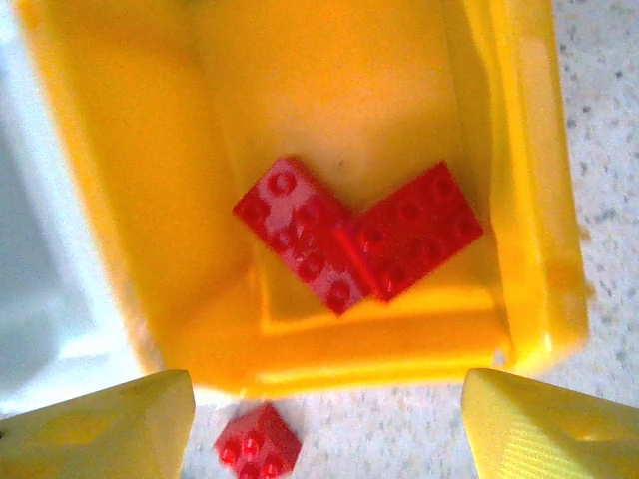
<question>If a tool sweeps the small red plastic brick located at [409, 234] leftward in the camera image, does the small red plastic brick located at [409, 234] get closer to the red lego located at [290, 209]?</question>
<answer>yes</answer>
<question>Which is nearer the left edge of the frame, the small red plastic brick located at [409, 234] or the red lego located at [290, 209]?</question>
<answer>the red lego</answer>
